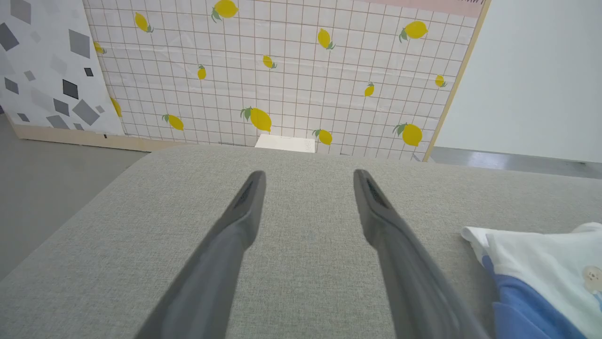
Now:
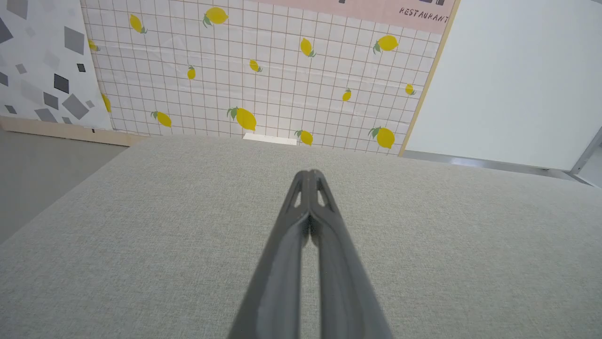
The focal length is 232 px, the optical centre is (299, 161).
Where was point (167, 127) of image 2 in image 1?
[179, 130]
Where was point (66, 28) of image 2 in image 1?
[70, 31]
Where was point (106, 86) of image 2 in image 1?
[115, 90]
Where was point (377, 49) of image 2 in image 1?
[404, 37]
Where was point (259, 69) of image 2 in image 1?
[274, 66]
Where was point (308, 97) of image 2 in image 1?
[327, 94]
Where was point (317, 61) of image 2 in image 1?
[337, 53]
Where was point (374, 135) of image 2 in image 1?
[399, 133]
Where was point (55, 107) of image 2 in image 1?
[66, 114]
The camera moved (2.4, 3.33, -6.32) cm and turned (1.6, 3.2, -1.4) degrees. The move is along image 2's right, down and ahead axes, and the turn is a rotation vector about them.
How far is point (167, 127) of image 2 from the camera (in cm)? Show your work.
In image 1: (179, 130)
Lens distortion: small
With the camera's turn undone = (179, 130) rotated by (-1.6, -3.2, 1.4) degrees = (163, 133)
Shift in y = 133 - 127 = 6 px, too small to triangulate
Estimated depth ≈ 98.8 cm
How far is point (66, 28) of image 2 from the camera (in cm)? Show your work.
In image 1: (70, 31)
Lens distortion: too large to triangulate
Estimated depth ≈ 77.9 cm
